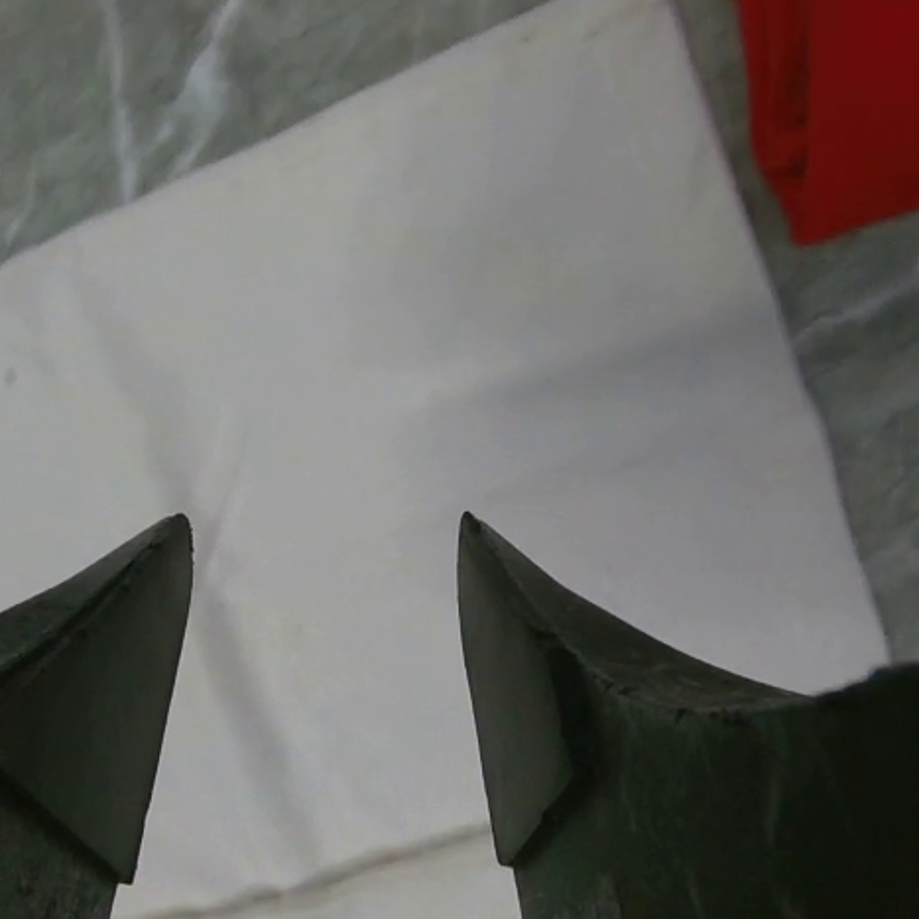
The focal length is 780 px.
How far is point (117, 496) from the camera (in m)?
0.259
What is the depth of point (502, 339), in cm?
22.4
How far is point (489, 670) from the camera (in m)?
0.111
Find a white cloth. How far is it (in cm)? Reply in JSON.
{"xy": [479, 290], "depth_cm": 22.1}
